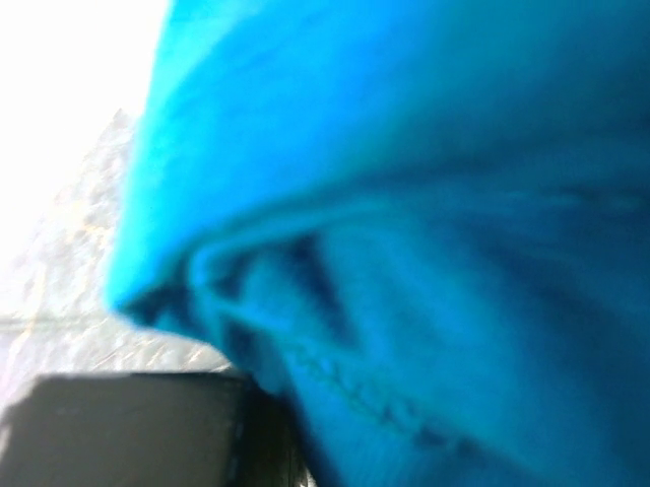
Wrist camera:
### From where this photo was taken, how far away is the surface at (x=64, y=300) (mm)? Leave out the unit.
363

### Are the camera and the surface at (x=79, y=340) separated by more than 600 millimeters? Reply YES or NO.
NO.

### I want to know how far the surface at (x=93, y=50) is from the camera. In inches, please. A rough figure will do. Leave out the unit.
11

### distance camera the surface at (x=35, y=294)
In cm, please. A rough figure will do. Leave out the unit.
42

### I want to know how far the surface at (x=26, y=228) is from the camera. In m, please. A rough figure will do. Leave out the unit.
0.46

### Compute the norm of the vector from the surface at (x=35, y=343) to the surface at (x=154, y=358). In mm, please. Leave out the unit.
240

